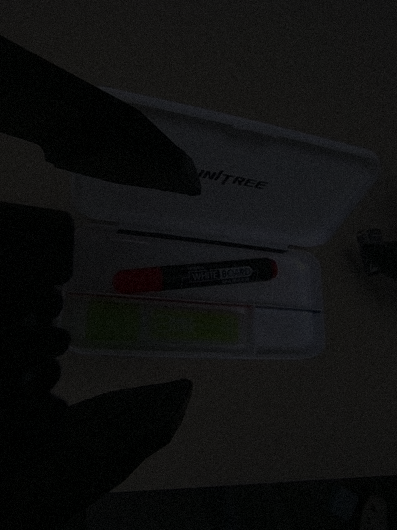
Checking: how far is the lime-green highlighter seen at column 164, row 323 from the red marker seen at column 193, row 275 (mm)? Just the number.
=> 40
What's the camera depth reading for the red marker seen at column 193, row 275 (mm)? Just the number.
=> 235
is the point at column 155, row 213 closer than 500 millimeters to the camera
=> yes
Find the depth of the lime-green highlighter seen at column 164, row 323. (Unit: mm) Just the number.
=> 224
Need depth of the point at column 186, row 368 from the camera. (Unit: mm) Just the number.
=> 233
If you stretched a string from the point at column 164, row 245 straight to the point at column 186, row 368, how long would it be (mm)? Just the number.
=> 91
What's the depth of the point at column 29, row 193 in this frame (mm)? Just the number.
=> 231
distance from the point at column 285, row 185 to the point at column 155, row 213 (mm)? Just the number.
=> 94
